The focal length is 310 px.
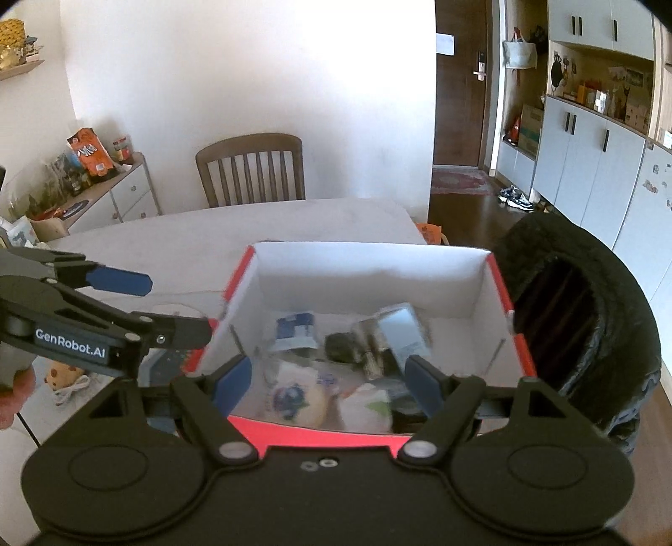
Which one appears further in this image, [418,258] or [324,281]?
[324,281]

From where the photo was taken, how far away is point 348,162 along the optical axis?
126.1cm

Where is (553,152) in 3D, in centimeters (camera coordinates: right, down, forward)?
(163.9, -99.0, 169.7)

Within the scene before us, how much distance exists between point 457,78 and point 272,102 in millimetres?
2165

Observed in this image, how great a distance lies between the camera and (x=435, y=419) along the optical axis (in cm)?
6.8

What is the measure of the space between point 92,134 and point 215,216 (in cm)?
81.2

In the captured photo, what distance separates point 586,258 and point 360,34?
1078mm

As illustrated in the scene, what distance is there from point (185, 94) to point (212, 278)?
3.339 feet

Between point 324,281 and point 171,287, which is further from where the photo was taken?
point 171,287

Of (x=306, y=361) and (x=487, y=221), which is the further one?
(x=487, y=221)

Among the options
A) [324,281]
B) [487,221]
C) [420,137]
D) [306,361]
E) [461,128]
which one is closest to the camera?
[306,361]

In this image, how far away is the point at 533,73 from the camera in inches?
69.90

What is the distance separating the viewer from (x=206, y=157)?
1.15 m

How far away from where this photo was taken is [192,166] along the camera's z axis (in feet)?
4.04

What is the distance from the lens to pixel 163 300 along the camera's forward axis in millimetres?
463

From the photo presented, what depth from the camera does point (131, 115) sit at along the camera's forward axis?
40.45 inches

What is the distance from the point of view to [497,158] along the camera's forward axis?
2549 mm

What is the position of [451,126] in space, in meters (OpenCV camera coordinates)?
(1.165, -1.542, 2.556)

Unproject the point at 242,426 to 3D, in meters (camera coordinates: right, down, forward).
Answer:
(-0.062, 0.099, 0.203)

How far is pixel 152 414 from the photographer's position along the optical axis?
0.258 ft

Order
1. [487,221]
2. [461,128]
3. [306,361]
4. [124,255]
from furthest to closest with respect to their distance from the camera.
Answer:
1. [461,128]
2. [487,221]
3. [124,255]
4. [306,361]

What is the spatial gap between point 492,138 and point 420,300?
2.93 m

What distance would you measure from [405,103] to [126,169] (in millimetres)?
1194
